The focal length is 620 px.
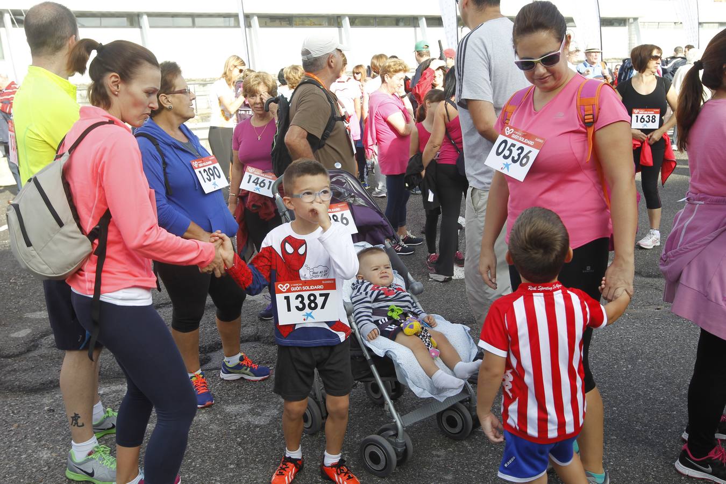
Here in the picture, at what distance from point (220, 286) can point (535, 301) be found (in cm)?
216

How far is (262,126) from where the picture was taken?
4.61 meters

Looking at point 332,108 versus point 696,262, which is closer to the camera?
point 696,262

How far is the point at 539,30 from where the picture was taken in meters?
2.39

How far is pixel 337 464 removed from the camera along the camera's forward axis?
111 inches

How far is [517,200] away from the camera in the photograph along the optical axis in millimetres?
2611

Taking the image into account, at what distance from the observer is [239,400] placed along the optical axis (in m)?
3.70

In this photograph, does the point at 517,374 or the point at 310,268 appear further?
the point at 310,268

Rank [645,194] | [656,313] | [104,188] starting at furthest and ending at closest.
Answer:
[645,194] > [656,313] > [104,188]

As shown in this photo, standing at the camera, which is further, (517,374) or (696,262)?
(696,262)

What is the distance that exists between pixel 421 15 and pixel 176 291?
29.7 metres

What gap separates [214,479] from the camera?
9.61 ft

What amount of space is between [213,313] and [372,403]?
2.11m

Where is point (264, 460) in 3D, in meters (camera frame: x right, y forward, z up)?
(-0.49, 3.07, -1.09)

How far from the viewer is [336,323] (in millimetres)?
2787

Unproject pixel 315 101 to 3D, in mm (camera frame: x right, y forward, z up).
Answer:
(-298, 3871, 880)

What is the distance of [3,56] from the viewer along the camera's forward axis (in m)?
23.2

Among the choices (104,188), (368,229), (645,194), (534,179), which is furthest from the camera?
(645,194)

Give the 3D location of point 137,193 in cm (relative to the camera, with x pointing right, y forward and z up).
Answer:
(-77, 212, 17)

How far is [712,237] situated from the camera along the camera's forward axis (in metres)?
2.60

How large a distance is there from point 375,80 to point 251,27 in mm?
18682

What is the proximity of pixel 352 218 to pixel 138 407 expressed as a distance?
156 centimetres

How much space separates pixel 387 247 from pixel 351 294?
1.18ft
